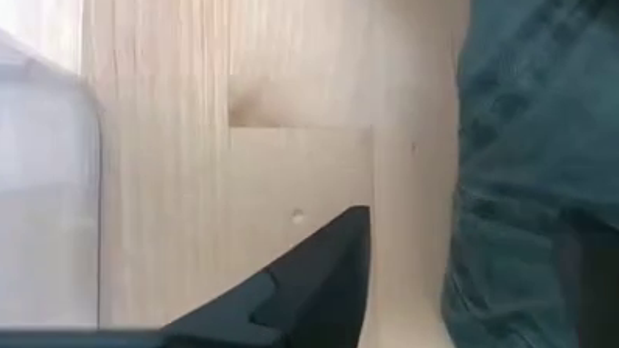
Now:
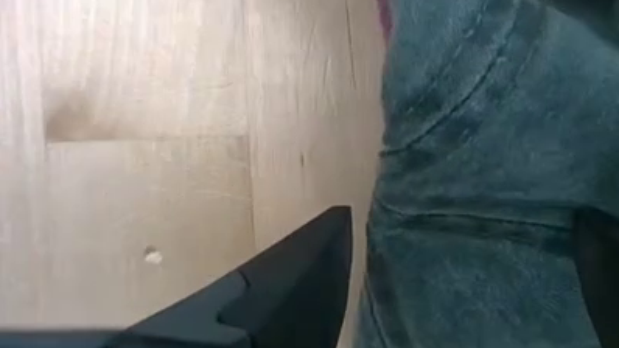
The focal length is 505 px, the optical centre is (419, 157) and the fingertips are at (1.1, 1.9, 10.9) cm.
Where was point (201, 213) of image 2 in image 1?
[335, 186]
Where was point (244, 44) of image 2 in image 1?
[371, 54]
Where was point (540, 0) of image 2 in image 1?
[587, 19]
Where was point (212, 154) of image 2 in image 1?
[345, 140]
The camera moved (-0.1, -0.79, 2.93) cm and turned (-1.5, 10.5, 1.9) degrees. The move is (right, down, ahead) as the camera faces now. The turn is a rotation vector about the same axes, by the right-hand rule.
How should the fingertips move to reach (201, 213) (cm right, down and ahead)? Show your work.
Match in image 1: (335, 186)
Lens distortion: small
Corrected for the turn = (335, 186) rotated by (1.5, -10.5, -1.9) degrees = (237, 178)
Disparity in x = 237 - 201 = 36 px
Pixels from centre = 237 - 419 = -182 px
Depth = (focal length × move right - pixels from centre × move ahead) / disparity = (505 × (-0.1) - (-182) × 2.93) / 36 = (-50.5 - (-533.26)) / 36 = 482.76 / 36 = 13.4 cm
Right of the camera = (x - centre x) × depth / focal length = (201 - 419) × 13.4 / 505 = -5.8 cm
Down from the camera = (y - centre y) × depth / focal length = (213 - 157) × 13.4 / 505 = 1.5 cm
Offset = (right, down, depth) - fingertips = (-5.8, 1.5, 13.4) - (1.1, 1.9, 10.9) = (-6.9, -0.4, 2.5) cm
Would the fingertips close on that exact spot? no
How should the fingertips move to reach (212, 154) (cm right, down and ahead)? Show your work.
Match in image 1: (345, 140)
Lens distortion: small
Corrected for the turn = (345, 140) rotated by (1.5, -10.5, -1.9) degrees = (246, 130)
Disparity in x = 246 - 212 = 34 px
Pixels from centre = 246 - 419 = -173 px
Depth = (focal length × move right - pixels from centre × move ahead) / disparity = (505 × (-0.1) - (-173) × 2.93) / 34 = (-50.5 - (-506.89)) / 34 = 456.39 / 34 = 13.4 cm
Right of the camera = (x - centre x) × depth / focal length = (212 - 419) × 13.4 / 505 = -5.5 cm
Down from the camera = (y - centre y) × depth / focal length = (154 - 157) × 13.4 / 505 = -0.1 cm
Offset = (right, down, depth) - fingertips = (-5.5, -0.1, 13.4) - (1.1, 1.9, 10.9) = (-6.6, -2.0, 2.5) cm
Would the fingertips close on that exact spot? no
